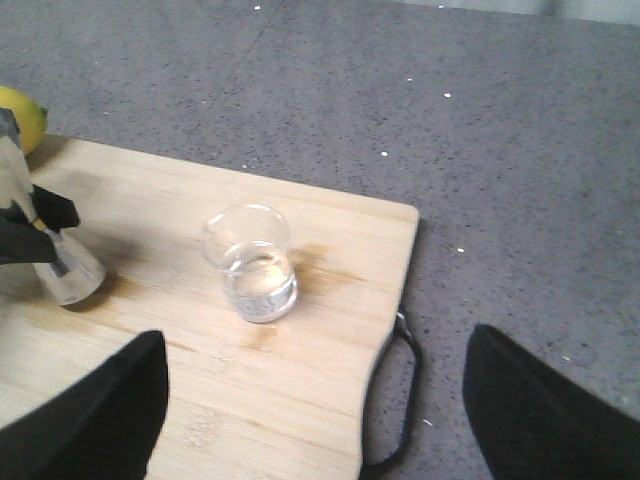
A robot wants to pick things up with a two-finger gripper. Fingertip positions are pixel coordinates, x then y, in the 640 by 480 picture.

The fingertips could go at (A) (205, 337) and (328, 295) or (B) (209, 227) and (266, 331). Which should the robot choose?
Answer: B

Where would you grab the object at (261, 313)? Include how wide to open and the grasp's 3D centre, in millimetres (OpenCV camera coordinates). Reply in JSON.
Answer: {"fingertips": [[194, 284], [311, 249]], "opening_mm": 72, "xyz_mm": [-42, 22, 292]}

